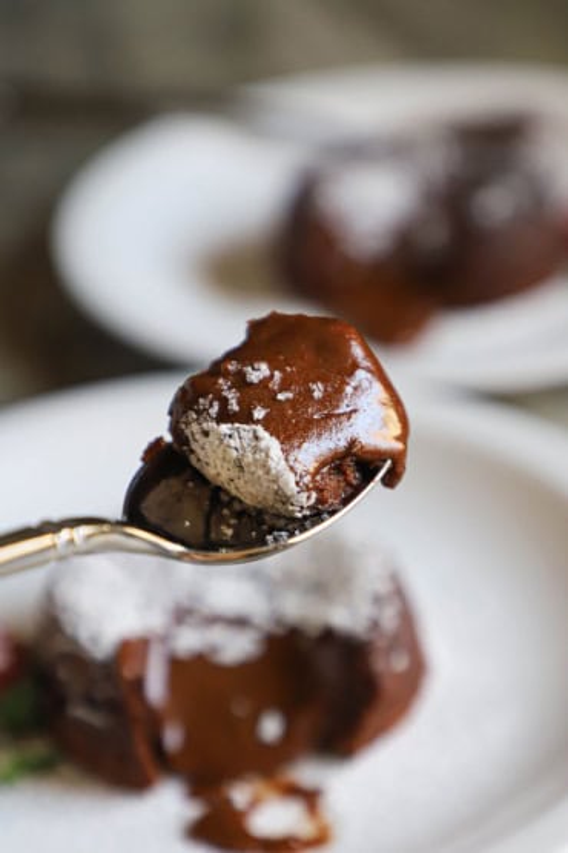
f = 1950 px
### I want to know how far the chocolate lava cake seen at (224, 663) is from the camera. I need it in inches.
Approx. 15.7 inches

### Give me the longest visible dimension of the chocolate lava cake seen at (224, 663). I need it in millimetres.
Approx. 77 millimetres

